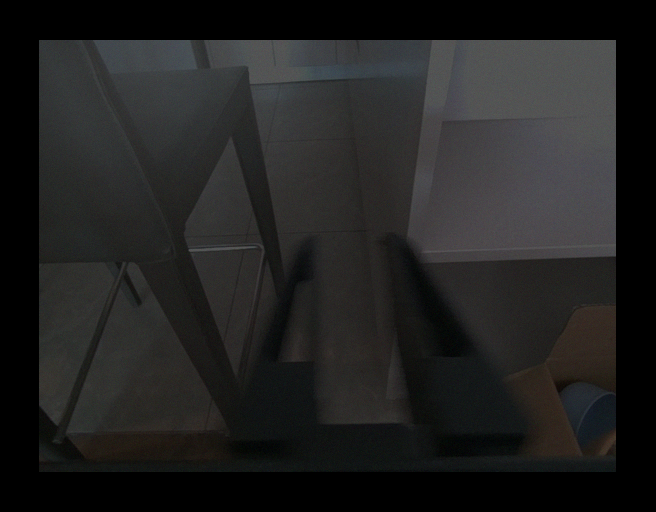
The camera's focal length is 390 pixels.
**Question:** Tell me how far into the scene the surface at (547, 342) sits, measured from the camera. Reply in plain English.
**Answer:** In this image, the depth of the surface at (547, 342) is roughly 710 mm.

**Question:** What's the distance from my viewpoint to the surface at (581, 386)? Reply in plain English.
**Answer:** From where the picture was taken, the surface at (581, 386) is about 588 mm away.

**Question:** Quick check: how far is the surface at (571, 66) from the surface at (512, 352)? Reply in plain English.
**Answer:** The Euclidean distance from the surface at (571, 66) to the surface at (512, 352) measures 482 mm.

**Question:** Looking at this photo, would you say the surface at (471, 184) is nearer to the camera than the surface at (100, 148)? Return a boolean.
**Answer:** false

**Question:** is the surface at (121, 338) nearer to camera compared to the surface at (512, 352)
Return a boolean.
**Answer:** false

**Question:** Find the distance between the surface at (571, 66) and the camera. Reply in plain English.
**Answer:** The z-distance from the camera to the surface at (571, 66) is 589 mm.

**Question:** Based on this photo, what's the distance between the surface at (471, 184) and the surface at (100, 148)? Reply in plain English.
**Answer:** The vector from the surface at (471, 184) to the surface at (100, 148) has a length of 427 mm.

